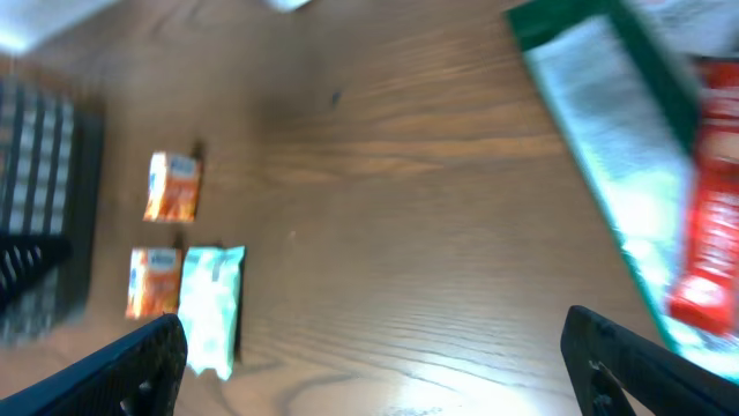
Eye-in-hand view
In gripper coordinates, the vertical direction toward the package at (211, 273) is down.
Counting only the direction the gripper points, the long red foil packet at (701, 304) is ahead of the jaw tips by 10 centimetres.
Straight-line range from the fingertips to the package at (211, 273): 36 centimetres.
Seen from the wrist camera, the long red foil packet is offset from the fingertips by 20 centimetres right.
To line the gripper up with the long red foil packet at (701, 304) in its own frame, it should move 20 centimetres right and 7 centimetres down.
